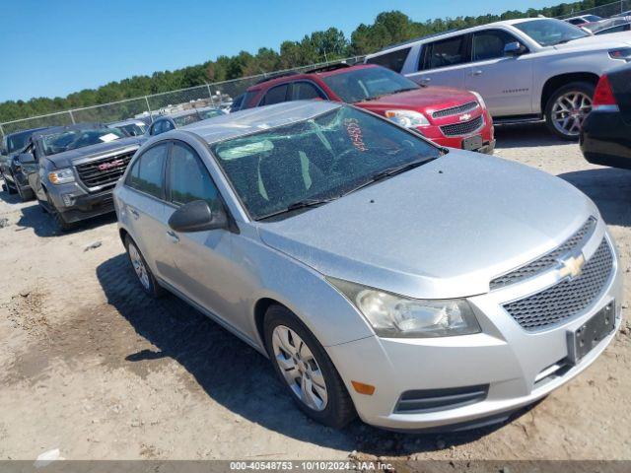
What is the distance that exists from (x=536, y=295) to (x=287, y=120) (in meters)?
2.23

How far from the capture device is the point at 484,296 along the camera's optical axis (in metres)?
2.24

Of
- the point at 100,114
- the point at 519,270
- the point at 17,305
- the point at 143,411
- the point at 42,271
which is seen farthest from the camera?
the point at 100,114

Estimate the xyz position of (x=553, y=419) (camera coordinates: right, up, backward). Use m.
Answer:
(1.21, -0.93, -2.63)

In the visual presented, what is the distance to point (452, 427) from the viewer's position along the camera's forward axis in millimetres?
2354

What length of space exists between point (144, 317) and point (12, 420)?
4.71 feet

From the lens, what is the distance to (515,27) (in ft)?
27.8

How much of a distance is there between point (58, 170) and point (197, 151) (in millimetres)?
6369

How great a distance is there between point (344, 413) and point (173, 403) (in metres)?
1.41

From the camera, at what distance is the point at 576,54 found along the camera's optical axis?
742cm

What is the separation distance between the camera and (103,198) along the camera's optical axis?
8891 millimetres

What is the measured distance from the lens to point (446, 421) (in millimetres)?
2311

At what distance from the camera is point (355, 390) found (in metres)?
2.47

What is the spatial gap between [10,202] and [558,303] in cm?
1583

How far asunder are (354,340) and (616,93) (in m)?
3.81

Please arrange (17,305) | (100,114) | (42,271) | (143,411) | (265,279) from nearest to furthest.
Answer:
(265,279)
(143,411)
(17,305)
(42,271)
(100,114)

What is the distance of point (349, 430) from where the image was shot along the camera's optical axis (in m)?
2.84

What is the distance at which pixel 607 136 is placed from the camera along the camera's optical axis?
15.3 ft

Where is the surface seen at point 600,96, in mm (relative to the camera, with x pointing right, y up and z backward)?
(2641, 1300, -4773)

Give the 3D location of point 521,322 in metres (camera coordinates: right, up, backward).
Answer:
(0.90, -0.38, -2.25)

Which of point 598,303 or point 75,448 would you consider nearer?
point 598,303

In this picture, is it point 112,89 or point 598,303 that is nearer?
point 598,303

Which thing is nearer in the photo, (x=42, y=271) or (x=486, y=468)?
(x=486, y=468)
